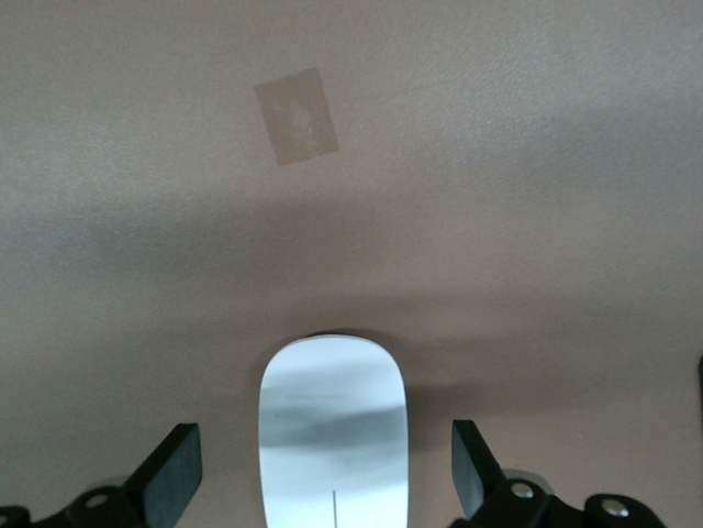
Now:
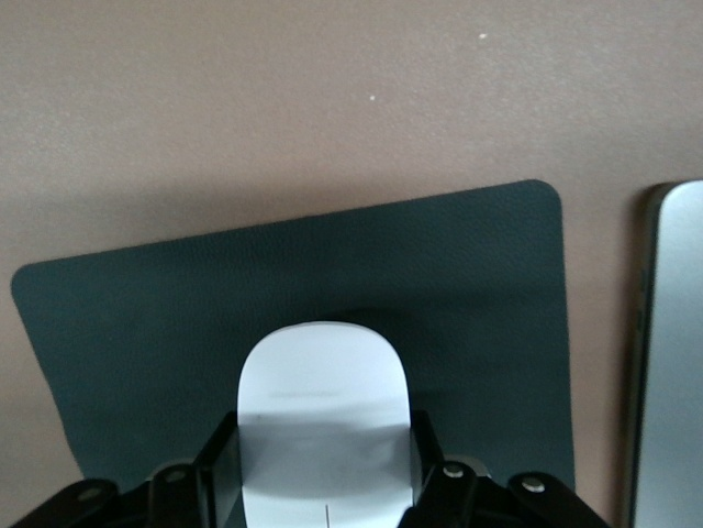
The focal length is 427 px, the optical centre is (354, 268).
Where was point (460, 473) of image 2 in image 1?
on the gripper
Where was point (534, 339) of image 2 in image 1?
out of view
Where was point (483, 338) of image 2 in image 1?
out of view
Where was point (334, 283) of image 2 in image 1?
out of view
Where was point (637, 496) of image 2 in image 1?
out of view
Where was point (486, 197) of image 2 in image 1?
out of view
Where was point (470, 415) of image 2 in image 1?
out of view
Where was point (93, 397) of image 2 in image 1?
out of view
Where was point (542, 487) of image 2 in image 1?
on the gripper
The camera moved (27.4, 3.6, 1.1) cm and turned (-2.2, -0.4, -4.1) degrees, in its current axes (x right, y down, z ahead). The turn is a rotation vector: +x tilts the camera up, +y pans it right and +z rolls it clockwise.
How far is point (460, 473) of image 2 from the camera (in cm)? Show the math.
Match in image 1: it moves with the camera, so can't triangulate
Estimated depth ≈ 11.1 cm
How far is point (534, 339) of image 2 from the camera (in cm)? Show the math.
Match in image 1: out of view, so can't triangulate
Estimated depth ≈ 16.4 cm
